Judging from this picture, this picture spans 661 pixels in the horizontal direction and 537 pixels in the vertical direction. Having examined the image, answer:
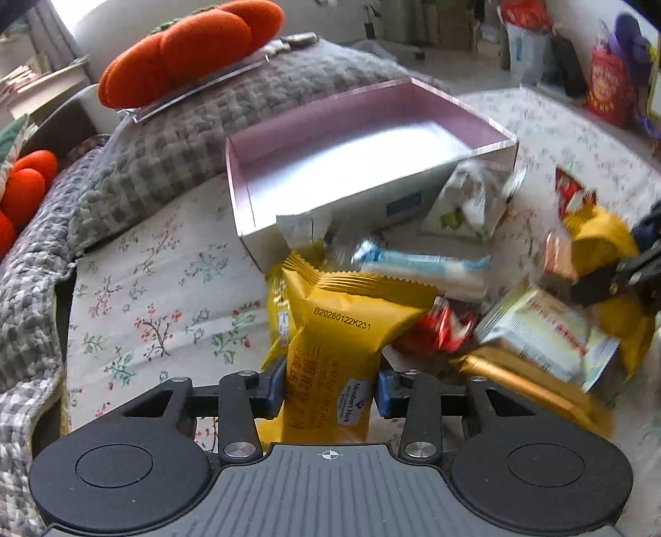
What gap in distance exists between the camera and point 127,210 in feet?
1.03

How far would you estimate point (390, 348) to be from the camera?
185 millimetres

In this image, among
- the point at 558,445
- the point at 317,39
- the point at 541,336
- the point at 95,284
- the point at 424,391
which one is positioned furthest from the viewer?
the point at 317,39

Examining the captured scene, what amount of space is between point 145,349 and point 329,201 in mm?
188

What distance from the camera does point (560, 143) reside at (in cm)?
27.5

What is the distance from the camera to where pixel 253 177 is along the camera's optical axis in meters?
0.32

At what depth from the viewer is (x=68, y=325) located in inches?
9.63

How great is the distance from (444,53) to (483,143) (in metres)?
1.90

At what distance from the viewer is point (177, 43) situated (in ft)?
0.95

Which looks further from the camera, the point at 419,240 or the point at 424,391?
the point at 419,240

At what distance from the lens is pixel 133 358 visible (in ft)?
0.70

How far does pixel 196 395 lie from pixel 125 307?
0.23 meters

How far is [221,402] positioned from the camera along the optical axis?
3.19 inches

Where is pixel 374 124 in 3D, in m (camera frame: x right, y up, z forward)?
(0.052, 0.196, 0.339)

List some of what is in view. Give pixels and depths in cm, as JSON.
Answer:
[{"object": "grey checked blanket", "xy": [157, 157], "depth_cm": 31.0}]

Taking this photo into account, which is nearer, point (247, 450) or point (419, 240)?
point (247, 450)

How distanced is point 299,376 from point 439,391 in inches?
2.17

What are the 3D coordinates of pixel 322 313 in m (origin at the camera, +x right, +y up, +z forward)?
(-0.004, -0.011, 0.122)
